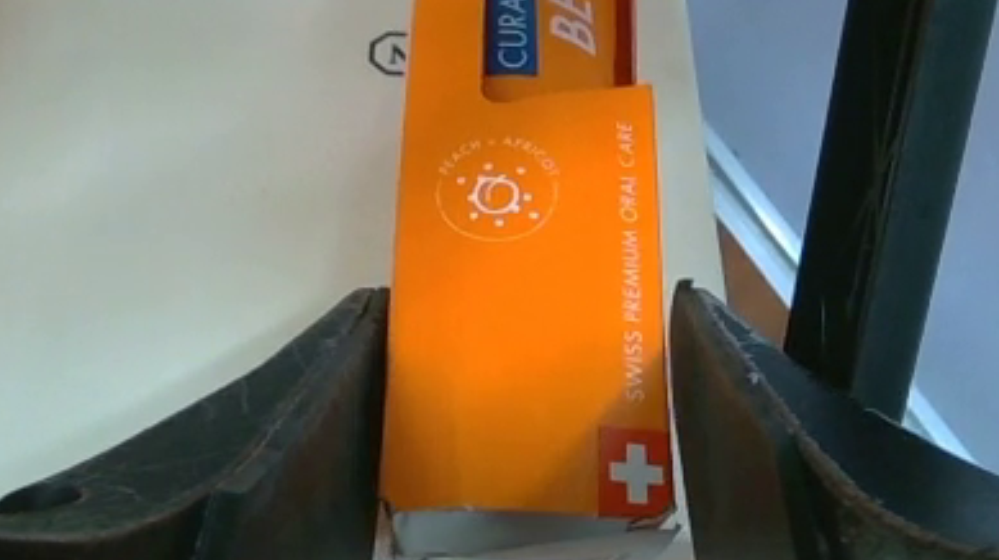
The gripper tips — how far from the orange box seen at [527, 448] in cm? Say it as you would aloud.
Answer: Three centimetres
